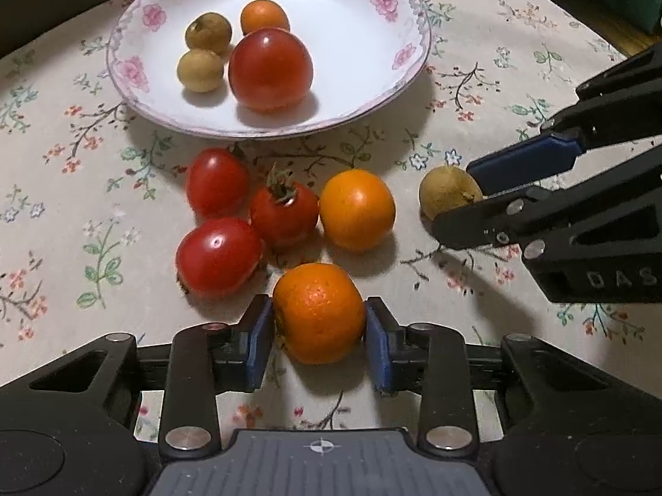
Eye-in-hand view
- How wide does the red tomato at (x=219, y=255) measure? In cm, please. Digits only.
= 3.3
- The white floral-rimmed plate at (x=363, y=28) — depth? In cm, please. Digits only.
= 25.4
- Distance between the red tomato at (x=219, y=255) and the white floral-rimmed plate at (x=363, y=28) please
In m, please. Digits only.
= 0.171
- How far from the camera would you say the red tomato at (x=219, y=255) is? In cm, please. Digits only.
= 15.8
